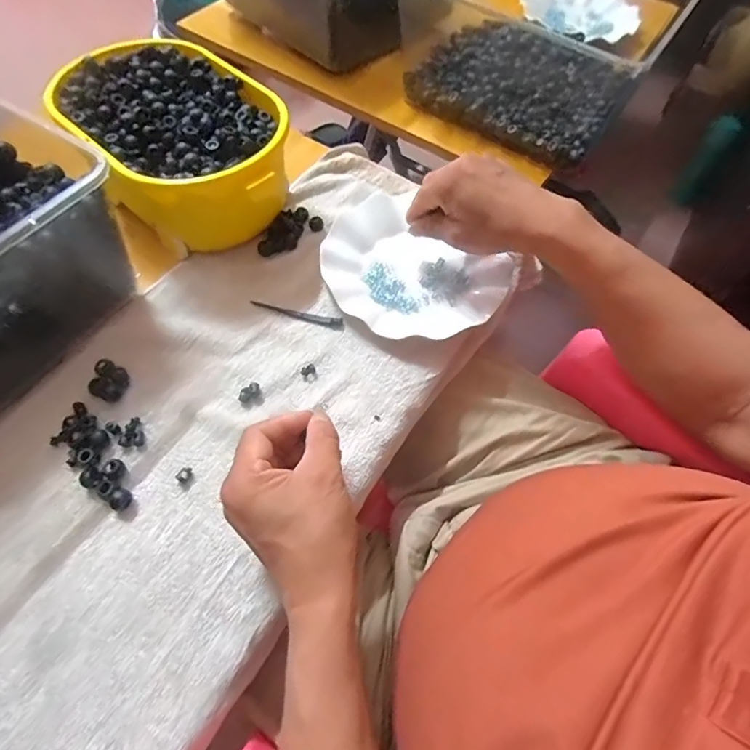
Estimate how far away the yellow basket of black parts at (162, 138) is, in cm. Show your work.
Edges: (45, 109), (288, 110)
True size parallel to the image plane ≈ 24.2 cm
Size in the image = √((288 - 45)² + (110 - 109)²) = 243 px
Focal length ≈ 470 px
Distance from the camera = focal length · true size / size in the image = 470 · 24.2 / 243 = 46.8 cm
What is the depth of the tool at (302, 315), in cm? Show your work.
Edges: (252, 304), (343, 322)
True size parallel to the image plane ≈ 8.9 cm
Size in the image = √((343 - 252)² + (322 - 304)²) = 93 px
Distance from the camera = focal length · true size / size in the image = 470 · 8.9 / 93 = 45.0 cm
